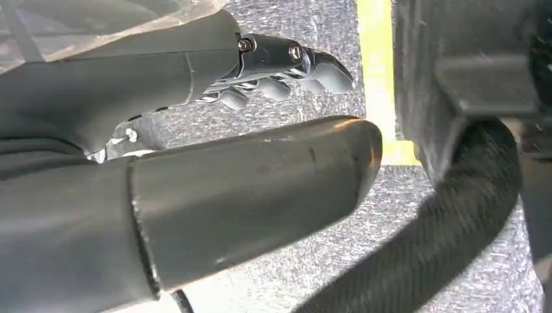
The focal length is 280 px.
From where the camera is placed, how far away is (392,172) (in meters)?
0.640

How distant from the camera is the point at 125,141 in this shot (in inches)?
35.15

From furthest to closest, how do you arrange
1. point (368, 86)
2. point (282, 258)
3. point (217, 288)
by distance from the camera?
point (217, 288), point (282, 258), point (368, 86)

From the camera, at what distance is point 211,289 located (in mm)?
1179

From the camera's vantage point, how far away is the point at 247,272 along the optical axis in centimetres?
103.0

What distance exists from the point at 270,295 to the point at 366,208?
563mm

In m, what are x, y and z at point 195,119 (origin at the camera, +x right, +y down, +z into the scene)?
(-0.245, -0.112, 0.798)

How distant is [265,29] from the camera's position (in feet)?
1.990

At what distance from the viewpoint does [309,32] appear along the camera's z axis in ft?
1.882

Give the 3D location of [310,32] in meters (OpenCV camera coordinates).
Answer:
(0.061, -0.258, 0.574)

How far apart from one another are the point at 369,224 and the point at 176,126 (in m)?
0.617

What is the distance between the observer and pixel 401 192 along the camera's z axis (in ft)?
2.142

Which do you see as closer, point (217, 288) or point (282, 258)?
point (282, 258)

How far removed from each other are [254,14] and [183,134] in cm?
41.5

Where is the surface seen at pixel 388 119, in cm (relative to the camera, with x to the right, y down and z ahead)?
(22.8, -8.2, 59.0)

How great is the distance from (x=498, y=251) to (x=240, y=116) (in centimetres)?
68.4

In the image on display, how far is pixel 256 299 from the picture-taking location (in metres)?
1.082

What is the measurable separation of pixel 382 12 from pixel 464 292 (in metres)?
0.696

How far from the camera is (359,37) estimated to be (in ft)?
1.781

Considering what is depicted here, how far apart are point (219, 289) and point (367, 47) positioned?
1067 mm

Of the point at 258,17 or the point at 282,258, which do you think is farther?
the point at 282,258

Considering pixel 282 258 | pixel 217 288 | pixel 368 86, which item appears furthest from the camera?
pixel 217 288
